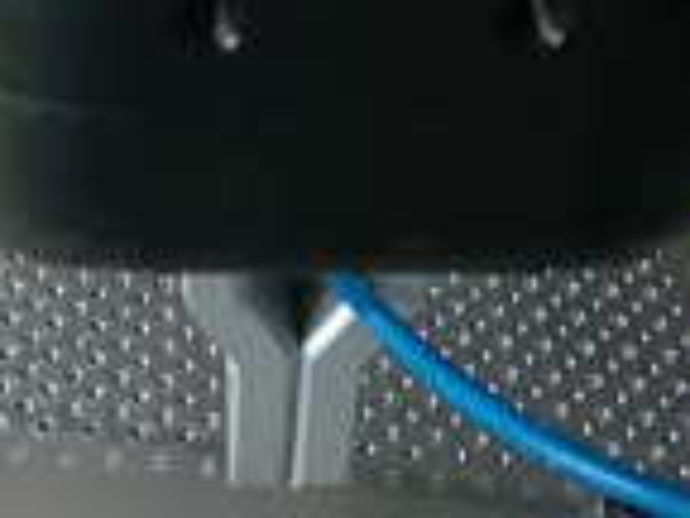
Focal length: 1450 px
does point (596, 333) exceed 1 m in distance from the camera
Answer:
no
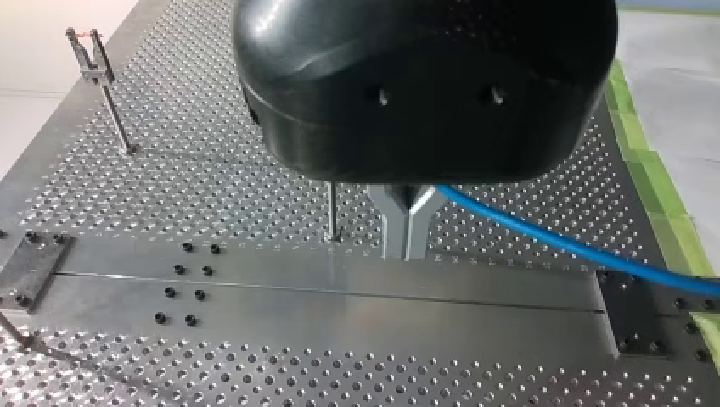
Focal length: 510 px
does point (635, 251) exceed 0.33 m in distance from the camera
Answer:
yes
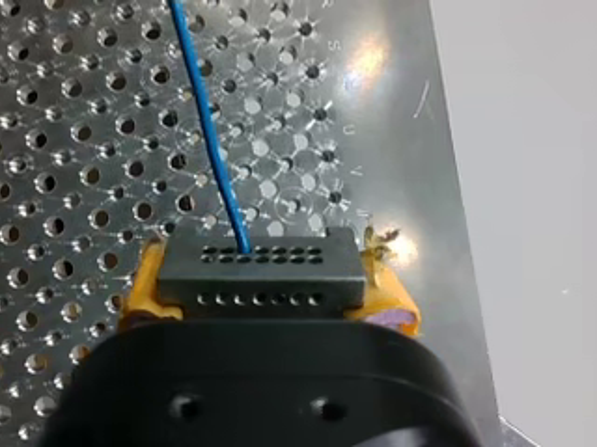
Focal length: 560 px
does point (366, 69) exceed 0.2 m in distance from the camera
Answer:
yes
